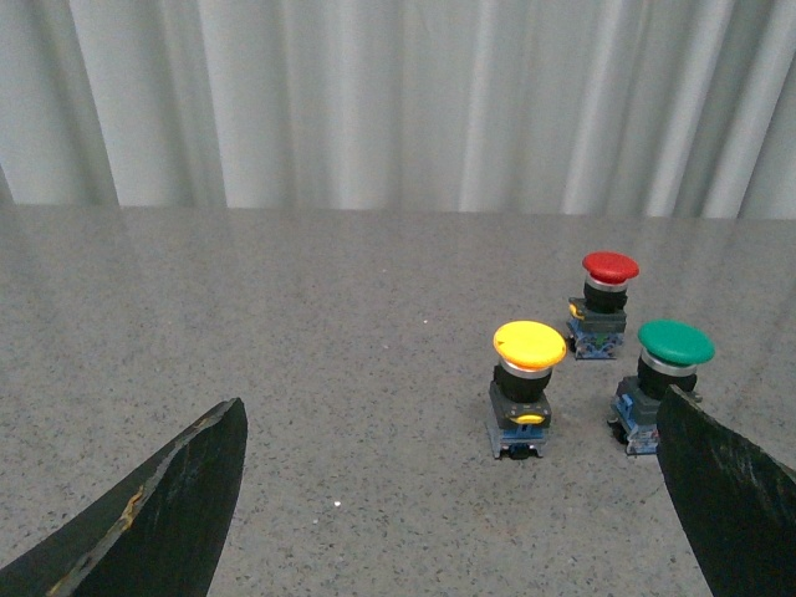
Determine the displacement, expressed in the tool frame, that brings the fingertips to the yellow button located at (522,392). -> 0.060 meters to the right, 0.108 meters down and 0.134 meters forward
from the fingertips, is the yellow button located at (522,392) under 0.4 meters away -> yes
